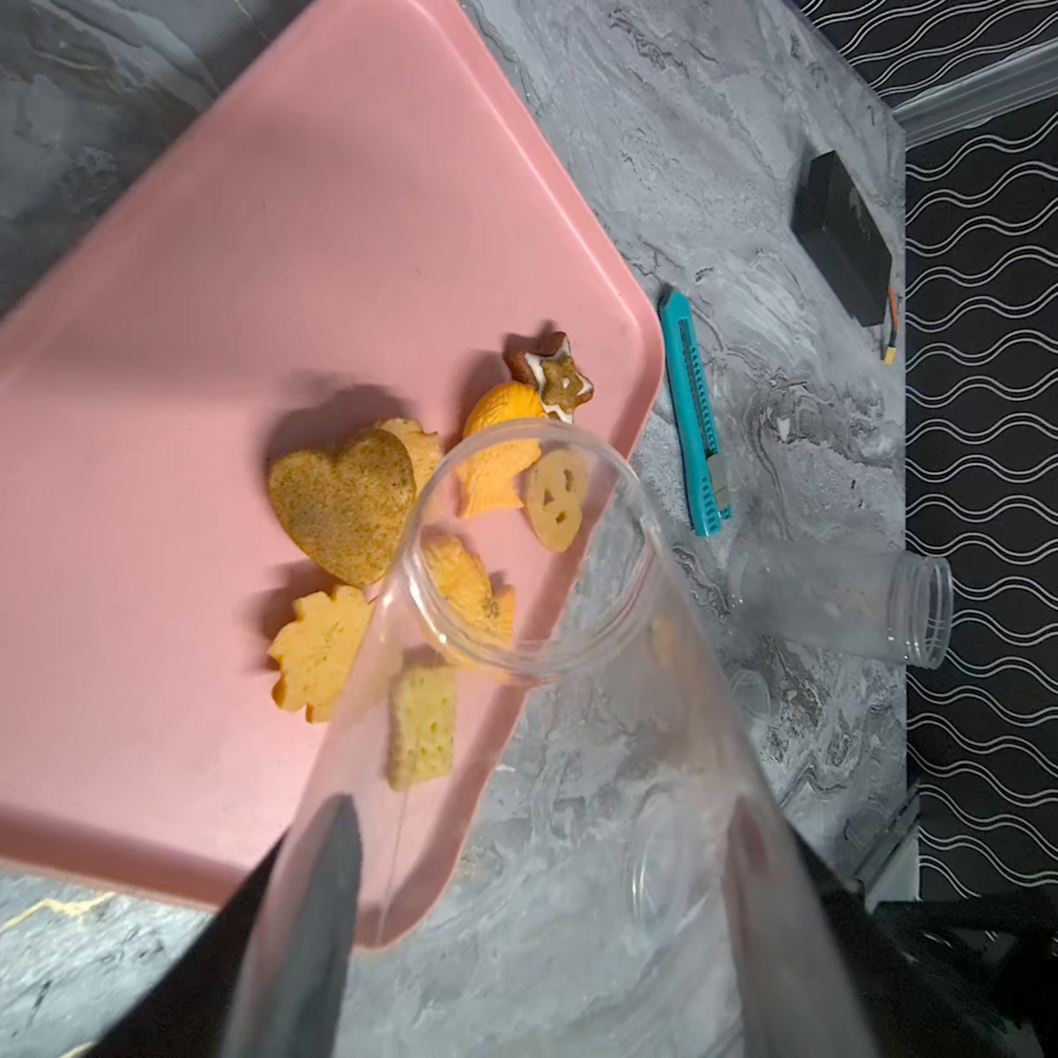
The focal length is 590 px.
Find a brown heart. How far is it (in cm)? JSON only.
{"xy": [345, 517], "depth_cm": 20.3}
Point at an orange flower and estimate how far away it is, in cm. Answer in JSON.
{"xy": [324, 654], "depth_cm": 20.6}
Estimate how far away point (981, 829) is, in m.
0.665
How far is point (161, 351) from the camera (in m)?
0.182
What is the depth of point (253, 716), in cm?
20.0
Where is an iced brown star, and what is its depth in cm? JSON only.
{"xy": [555, 375], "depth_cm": 27.2}
